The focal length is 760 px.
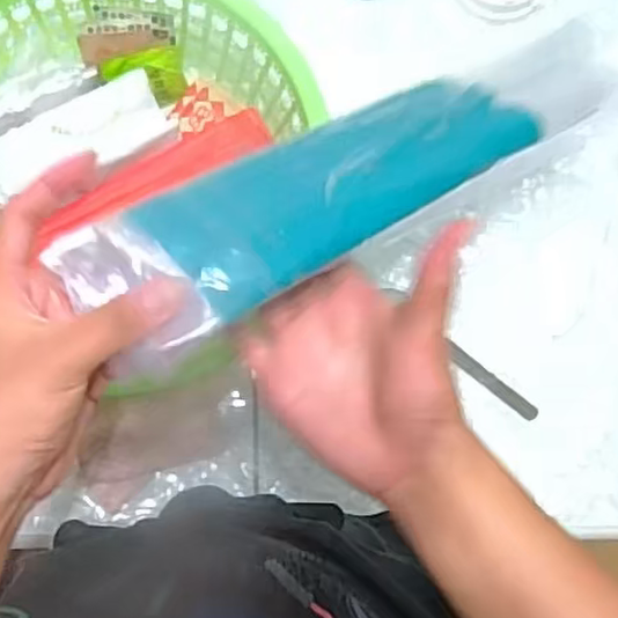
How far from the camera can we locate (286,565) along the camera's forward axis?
0.355 m

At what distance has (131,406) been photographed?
59.9 cm

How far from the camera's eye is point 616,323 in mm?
689

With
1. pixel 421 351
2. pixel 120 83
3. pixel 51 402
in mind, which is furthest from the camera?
pixel 120 83

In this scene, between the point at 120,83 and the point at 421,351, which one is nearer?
the point at 421,351

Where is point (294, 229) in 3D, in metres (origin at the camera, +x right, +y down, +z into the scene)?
(-0.008, -0.036, 0.362)

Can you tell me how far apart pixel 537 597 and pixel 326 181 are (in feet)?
0.719

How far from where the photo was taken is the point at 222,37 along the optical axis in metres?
0.611

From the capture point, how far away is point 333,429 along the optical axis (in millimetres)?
395

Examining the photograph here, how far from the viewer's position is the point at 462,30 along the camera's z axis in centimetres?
68.8

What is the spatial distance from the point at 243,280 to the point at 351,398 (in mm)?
94

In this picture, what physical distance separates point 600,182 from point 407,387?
1.372ft

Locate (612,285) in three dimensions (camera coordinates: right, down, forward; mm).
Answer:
(260, -18, 691)

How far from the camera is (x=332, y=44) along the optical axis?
687 mm

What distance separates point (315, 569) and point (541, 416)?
37.0 cm

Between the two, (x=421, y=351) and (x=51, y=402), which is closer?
(x=51, y=402)

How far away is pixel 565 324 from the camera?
69.1 cm

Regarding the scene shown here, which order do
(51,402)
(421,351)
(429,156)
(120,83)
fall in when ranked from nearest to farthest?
(51,402) < (421,351) < (429,156) < (120,83)

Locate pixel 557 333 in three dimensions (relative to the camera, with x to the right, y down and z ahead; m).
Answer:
(0.214, 0.024, 0.689)

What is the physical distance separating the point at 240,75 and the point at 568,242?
0.318m

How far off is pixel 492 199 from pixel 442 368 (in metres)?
0.350

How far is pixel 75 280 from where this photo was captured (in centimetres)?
34.3
